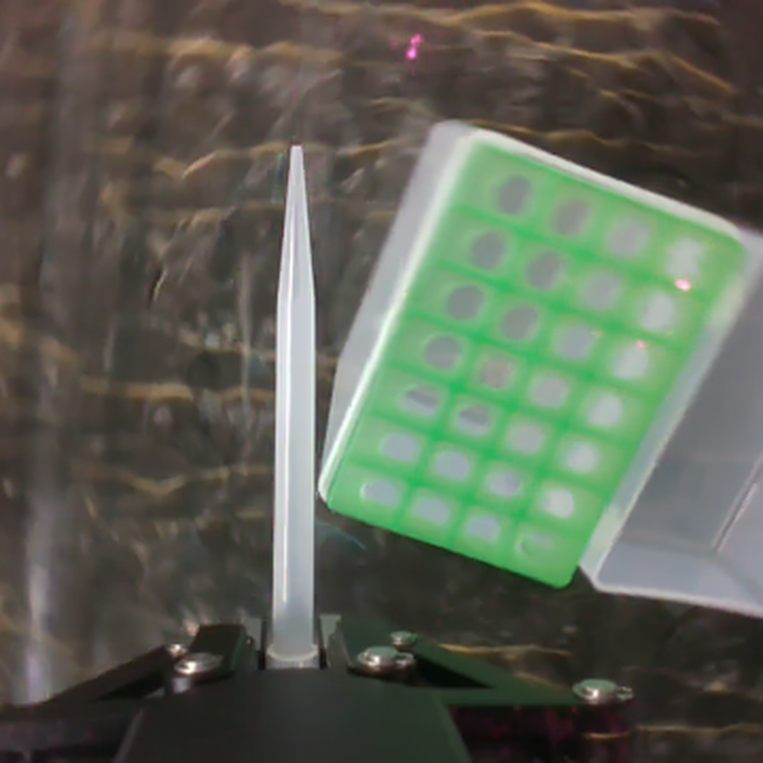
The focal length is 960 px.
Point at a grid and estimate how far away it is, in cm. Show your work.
Location: (571, 278)
Endpoints: (465, 553), (605, 187)
Apparent span = √((605 - 465)² + (553 - 187)²) = 392 px
True span ≈ 11.9 cm
Distance from the camera = focal length × true span / apparent span = 960 × 11.9 / 392 = 29.1 cm
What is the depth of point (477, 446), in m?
0.294
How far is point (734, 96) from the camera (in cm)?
38.7
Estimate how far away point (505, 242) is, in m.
0.274
